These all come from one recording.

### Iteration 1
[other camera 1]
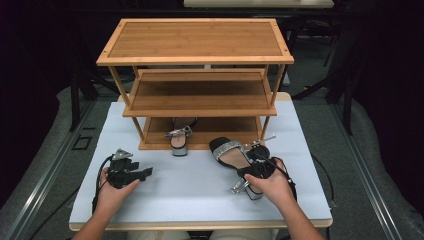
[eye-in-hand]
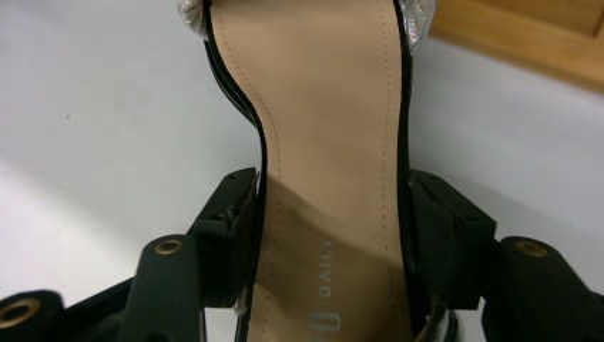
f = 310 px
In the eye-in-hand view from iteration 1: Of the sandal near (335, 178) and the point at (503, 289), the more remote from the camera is the sandal near (335, 178).

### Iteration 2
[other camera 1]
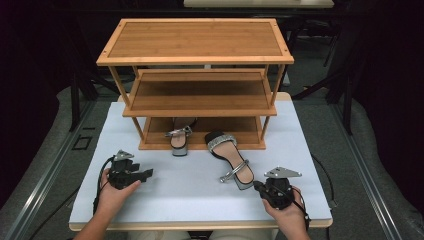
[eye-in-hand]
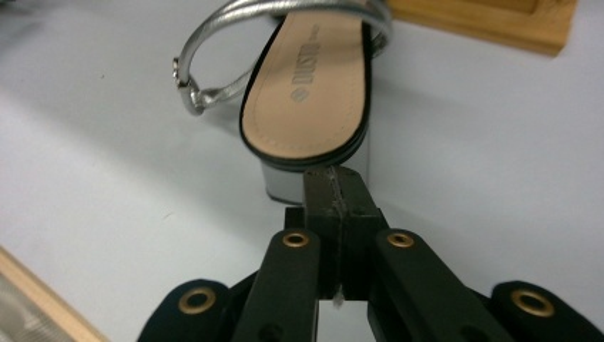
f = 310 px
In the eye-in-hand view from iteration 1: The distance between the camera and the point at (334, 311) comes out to 8.7 cm.
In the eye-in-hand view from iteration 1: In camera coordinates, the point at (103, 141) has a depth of 18.8 cm.
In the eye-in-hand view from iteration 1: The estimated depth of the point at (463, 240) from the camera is 7.2 cm.
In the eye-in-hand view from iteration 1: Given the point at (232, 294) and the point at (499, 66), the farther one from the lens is the point at (499, 66).
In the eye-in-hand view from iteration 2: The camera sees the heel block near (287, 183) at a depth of 13.2 cm.
